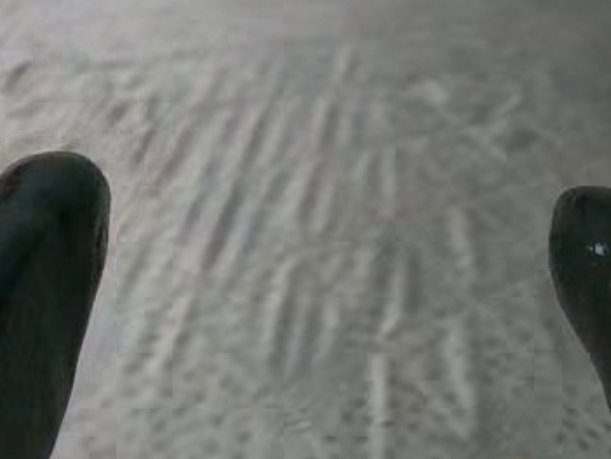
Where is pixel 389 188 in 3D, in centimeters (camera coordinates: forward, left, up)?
(67.2, -7.9, 3.9)

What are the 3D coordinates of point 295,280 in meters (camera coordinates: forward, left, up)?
(0.559, 0.008, -0.039)

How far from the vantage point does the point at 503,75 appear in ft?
2.93

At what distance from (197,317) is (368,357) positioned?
0.13 metres

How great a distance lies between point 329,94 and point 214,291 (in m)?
0.31

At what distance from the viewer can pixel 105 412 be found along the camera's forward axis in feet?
1.47

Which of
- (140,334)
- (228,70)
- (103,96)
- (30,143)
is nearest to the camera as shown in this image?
(140,334)

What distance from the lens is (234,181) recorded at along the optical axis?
62.5 centimetres

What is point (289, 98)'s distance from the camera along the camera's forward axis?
0.74 meters

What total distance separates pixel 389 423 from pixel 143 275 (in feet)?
0.67

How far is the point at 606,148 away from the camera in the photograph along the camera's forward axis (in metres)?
0.82

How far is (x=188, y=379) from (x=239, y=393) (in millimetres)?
34

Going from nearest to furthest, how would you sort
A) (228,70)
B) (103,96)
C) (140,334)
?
(140,334) → (103,96) → (228,70)

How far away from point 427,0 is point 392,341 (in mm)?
632

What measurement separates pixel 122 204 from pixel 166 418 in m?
0.19

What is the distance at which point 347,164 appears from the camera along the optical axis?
0.68m

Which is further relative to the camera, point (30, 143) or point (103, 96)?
point (103, 96)

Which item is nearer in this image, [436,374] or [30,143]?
[436,374]

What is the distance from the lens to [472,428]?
0.50 metres

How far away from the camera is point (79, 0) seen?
2.581ft

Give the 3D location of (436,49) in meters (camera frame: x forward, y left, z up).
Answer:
(0.901, -0.169, 0.232)

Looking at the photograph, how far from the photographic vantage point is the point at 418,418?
19.63 inches

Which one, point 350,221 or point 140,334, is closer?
point 140,334
